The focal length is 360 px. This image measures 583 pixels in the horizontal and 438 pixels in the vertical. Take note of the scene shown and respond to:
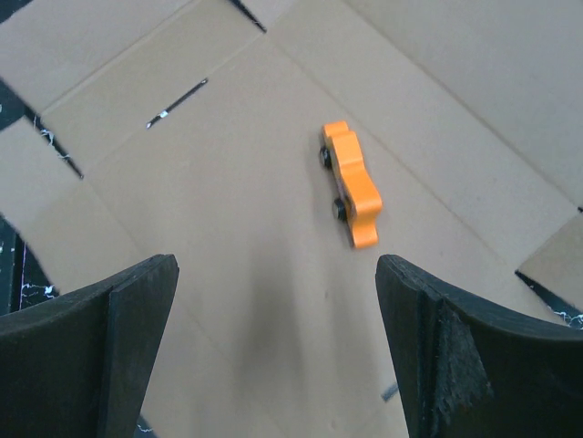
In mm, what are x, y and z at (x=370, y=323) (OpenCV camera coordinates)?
(51, 66, 233)

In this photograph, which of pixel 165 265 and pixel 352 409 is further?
pixel 352 409

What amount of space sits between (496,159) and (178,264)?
237mm

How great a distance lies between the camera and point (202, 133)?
27.1cm

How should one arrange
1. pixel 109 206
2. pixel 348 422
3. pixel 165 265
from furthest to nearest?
pixel 109 206
pixel 348 422
pixel 165 265

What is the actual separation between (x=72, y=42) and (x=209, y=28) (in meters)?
0.12

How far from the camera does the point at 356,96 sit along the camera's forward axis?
0.27 metres

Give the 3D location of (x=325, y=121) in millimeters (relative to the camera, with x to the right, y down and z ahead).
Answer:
(25, -75, 267)

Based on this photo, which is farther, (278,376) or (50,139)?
(50,139)

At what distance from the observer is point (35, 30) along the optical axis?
11.94 inches

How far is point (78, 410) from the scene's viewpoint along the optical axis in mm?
83

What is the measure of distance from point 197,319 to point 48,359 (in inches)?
6.77

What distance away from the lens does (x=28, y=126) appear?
0.920ft

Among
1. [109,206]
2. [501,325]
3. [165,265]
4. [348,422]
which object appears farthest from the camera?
[109,206]

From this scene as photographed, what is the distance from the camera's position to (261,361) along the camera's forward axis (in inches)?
9.11

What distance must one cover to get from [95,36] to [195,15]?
0.09 m

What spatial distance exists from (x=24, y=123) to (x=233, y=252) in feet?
0.66

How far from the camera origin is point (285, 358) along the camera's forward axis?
231 mm

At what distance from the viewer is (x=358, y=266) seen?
0.795 ft

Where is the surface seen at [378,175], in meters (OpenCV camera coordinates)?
(0.062, -0.033, 0.256)

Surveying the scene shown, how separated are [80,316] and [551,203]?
0.28 meters

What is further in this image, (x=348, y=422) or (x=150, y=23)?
(x=150, y=23)

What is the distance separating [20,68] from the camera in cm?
29.5
